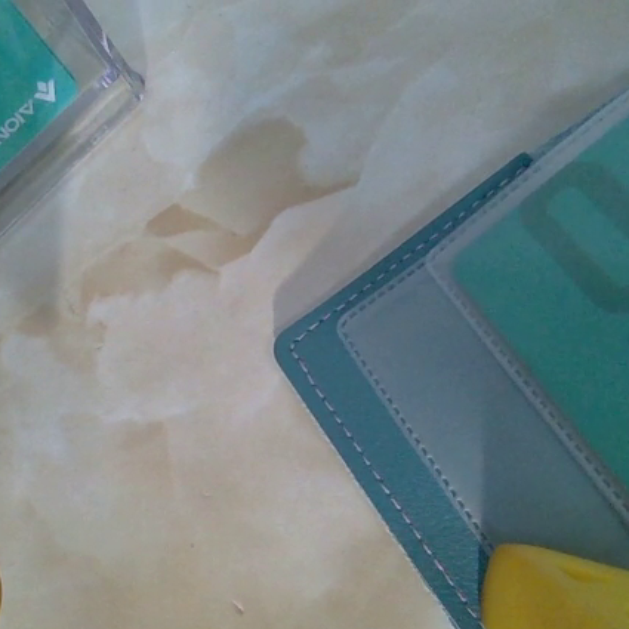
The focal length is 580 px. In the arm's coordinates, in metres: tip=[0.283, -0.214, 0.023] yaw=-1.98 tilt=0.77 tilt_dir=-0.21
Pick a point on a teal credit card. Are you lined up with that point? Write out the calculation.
Teal credit card: at (617, 283)
Going straight down, the gripper lands at: (254, 568)
Gap right in the picture ≈ 0.065 m
Gap up in the picture ≈ 0.048 m
Picture right, in the arm's axes = (cos(yaw), sin(yaw)) = (cos(-1.98), sin(-1.98)) = (-0.398, -0.917)
Picture up, in the arm's axes = (-sin(yaw), cos(yaw)) = (0.917, -0.398)
Move = gap right * picture right + gap up * picture up = 0.065 * (-0.398, -0.917) + 0.048 * (0.917, -0.398) = (0.018, -0.079) m
Goal = tip + move = (0.283, -0.214) + (0.018, -0.079) = (0.301, -0.293) m
Distance to move = sqrt(0.018^2 + (-0.079)^2) = 0.081 m
Lined up (within 0.02 m)? 0.081 >= 0.02, so no
